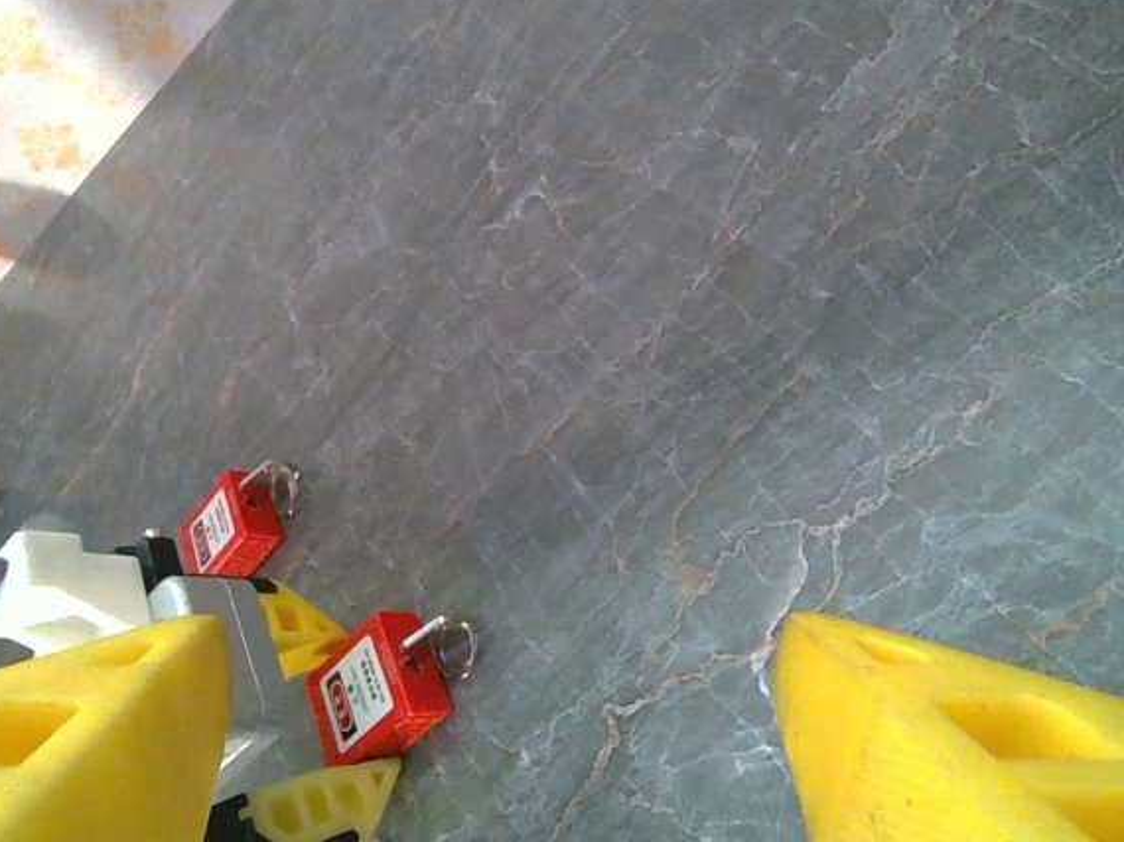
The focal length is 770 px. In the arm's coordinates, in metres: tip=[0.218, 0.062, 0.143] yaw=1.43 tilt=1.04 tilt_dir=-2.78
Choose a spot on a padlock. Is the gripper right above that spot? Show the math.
Padlock: pixel (377, 695)
Going straight down, the gripper lands at: (853, 669)
Error right in the image ≈ -0.146 m
Error up in the image ≈ -0.005 m
Image right, in the arm's axes = (cos(yaw), sin(yaw)) = (cos(1.43), sin(1.43)) = (0.140, 0.990)
Image up, in the arm's axes = (-sin(yaw), cos(yaw)) = (-0.990, 0.140)
Move = error right · image right + error up · image up = -0.146 · (0.140, 0.990) + (-0.005) · (-0.990, 0.140) = (-0.015, -0.145) m
New position = tip + move = (0.218, 0.062) + (-0.015, -0.145) = (0.203, -0.083) m
Distance to move = √((-0.015)² + (-0.145)²) = 0.146 m
Lined up (within 0.02 m)? 0.146 ≥ 0.02, so no
